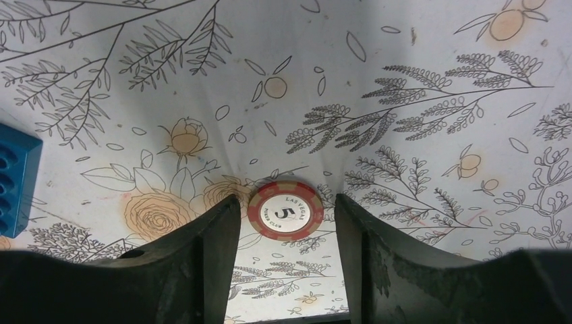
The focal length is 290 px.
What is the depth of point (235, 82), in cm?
11.9
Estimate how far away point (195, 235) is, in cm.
9.1
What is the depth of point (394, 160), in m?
0.139
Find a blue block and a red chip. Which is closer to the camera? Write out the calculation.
Blue block: pixel (20, 146), depth ≈ 12.5 cm
Red chip: pixel (284, 206), depth ≈ 14.8 cm
Depths: 12.5 < 14.8
Closer: blue block
